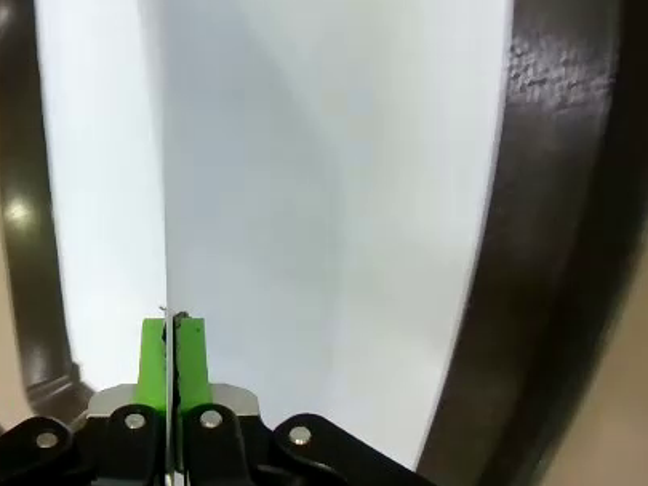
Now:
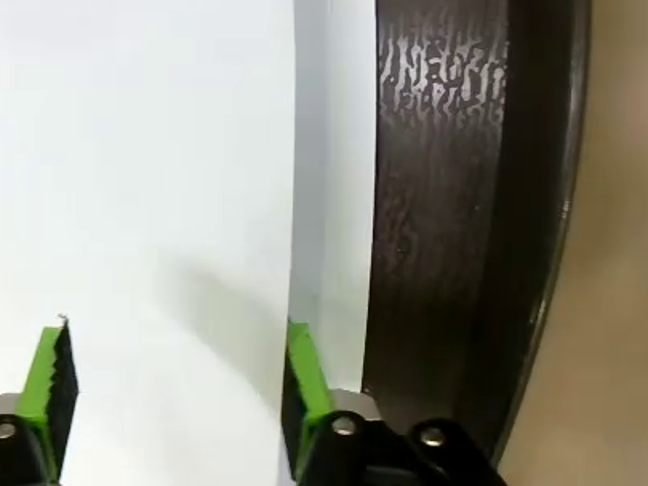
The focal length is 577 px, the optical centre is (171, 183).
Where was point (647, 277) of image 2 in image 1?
out of view
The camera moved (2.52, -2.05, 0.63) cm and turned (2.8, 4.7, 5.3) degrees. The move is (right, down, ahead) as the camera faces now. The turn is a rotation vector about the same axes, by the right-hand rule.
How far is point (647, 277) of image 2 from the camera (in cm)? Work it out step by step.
In image 1: out of view, so can't triangulate
Depth by eye ~ 9.7 cm
